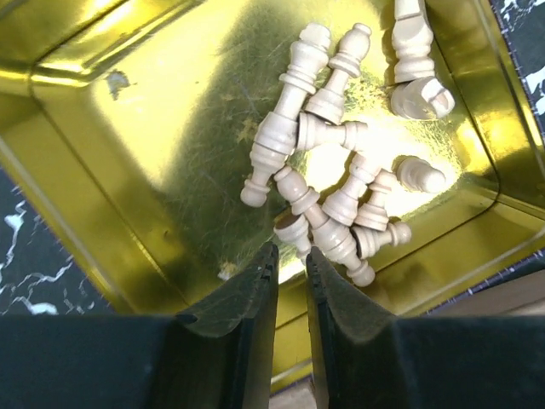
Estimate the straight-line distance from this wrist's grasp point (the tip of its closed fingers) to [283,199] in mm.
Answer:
38

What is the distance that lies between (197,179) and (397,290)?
4.24 inches

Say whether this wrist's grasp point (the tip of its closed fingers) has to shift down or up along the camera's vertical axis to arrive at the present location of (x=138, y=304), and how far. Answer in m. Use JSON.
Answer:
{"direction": "down", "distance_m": 0.020}

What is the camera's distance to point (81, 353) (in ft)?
0.105

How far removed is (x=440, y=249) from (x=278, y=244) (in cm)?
7.8

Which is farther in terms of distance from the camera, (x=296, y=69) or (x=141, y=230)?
(x=141, y=230)

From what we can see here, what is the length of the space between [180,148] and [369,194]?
0.093 metres

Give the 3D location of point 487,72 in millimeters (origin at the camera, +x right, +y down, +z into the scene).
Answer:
(83, -51, 136)

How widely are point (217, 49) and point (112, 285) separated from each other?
10.8 cm

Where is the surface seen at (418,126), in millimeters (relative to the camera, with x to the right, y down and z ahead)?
(69, -37, 170)

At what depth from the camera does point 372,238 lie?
0.169 metres

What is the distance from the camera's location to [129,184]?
0.179 meters

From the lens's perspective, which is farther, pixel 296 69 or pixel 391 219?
pixel 391 219

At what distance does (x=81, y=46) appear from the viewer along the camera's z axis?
164mm

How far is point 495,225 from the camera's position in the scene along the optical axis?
0.521 ft

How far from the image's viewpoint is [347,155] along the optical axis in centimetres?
17.4

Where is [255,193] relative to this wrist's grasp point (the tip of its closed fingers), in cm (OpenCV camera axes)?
(-1.5, -2.4, 1.6)

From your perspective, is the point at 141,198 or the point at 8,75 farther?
the point at 141,198

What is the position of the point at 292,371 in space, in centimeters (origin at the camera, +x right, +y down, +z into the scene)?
(0.9, 7.0, 15.3)

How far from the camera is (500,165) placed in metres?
0.161

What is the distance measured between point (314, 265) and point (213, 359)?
72 mm

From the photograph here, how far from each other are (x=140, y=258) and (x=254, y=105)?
3.43 inches

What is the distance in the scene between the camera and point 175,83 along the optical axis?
169 millimetres

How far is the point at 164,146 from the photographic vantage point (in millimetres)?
176

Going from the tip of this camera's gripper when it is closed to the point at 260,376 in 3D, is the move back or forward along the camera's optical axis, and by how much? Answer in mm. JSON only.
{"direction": "back", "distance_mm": 68}
